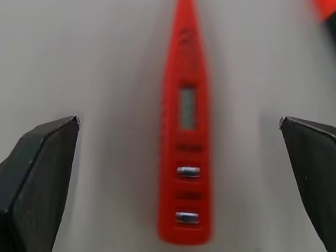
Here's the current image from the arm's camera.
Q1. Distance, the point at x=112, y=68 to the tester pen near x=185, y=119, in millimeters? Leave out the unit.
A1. 35

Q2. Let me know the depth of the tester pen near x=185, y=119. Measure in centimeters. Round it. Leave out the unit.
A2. 10

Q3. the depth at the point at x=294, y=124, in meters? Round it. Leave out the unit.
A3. 0.10

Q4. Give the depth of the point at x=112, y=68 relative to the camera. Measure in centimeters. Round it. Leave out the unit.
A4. 11

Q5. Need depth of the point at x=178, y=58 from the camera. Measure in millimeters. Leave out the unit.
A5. 110

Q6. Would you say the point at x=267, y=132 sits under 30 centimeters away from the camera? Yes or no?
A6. Yes

